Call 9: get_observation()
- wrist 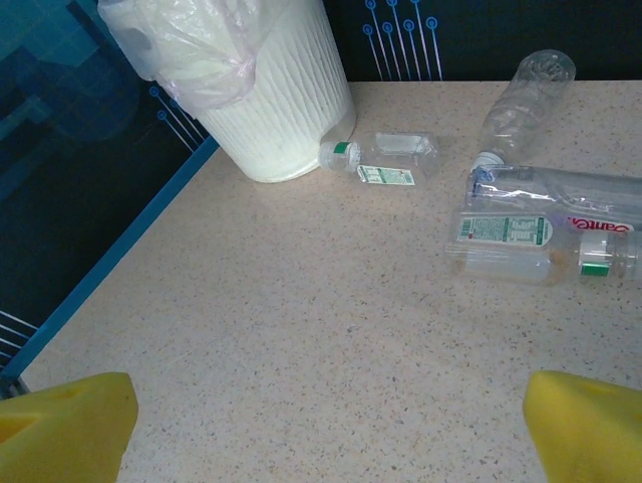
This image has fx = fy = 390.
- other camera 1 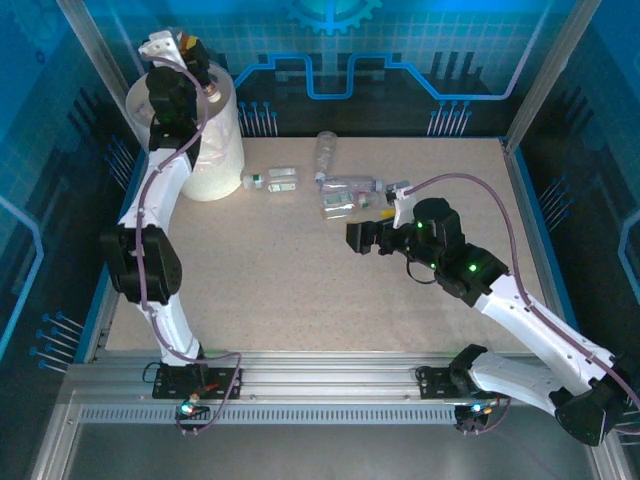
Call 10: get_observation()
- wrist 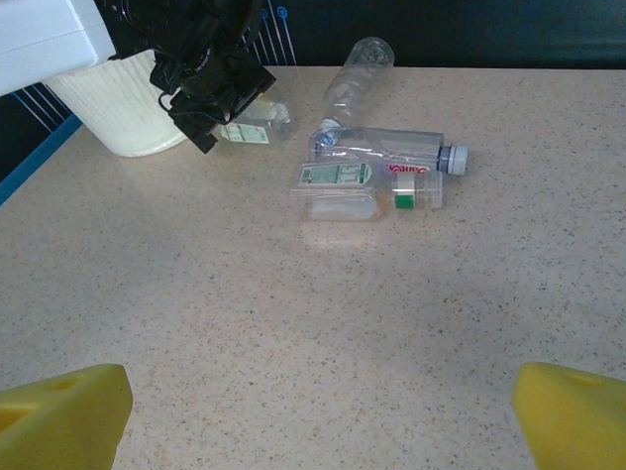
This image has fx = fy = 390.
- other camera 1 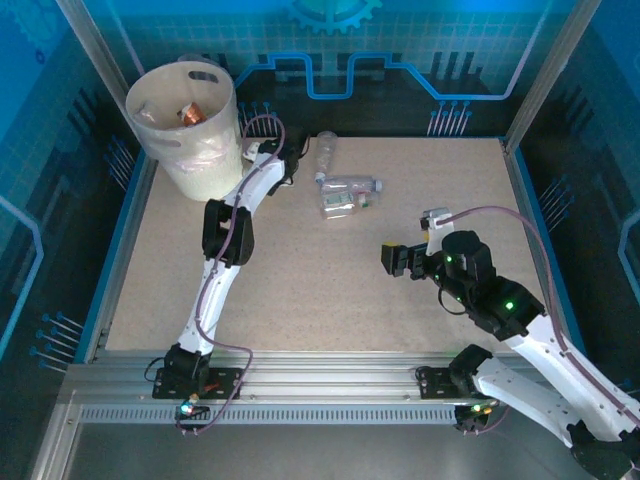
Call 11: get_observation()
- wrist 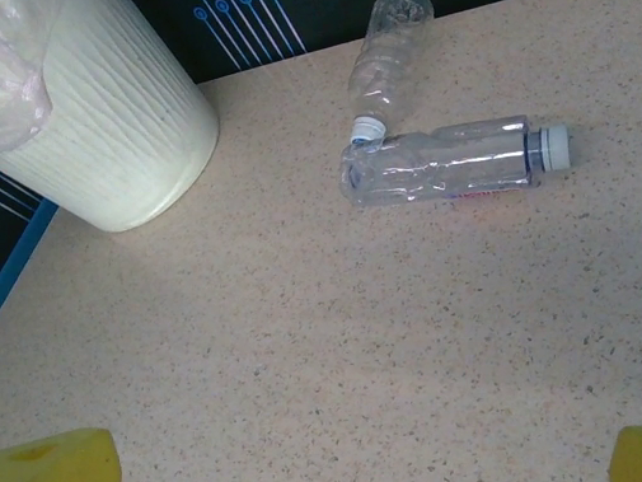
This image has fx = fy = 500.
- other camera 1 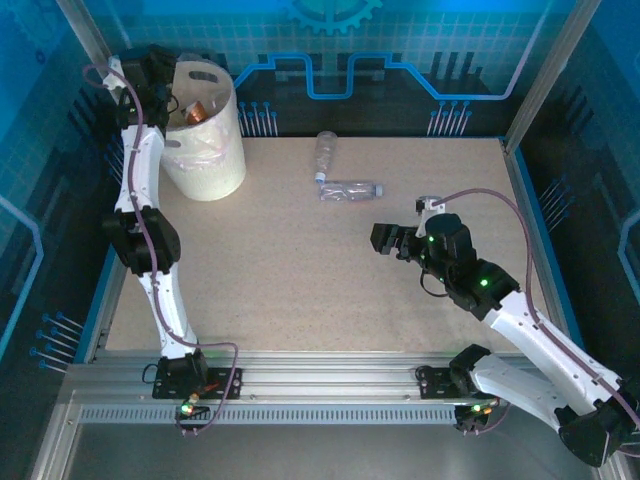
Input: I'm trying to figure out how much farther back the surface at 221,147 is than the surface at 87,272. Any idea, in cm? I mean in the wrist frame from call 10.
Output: Roughly 9 cm.
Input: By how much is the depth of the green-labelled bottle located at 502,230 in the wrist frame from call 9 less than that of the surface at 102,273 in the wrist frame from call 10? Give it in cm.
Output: 14 cm.
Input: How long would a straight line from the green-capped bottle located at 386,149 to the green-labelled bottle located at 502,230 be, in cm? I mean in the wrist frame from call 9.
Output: Roughly 19 cm.
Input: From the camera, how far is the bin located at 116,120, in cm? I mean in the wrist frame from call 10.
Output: Roughly 56 cm.
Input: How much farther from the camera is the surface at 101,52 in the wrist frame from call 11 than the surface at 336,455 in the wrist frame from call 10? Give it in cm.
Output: 19 cm.
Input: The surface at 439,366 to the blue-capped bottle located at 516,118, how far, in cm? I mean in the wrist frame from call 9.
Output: Roughly 28 cm.
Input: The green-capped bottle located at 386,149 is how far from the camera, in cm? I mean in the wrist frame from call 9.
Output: Roughly 48 cm.
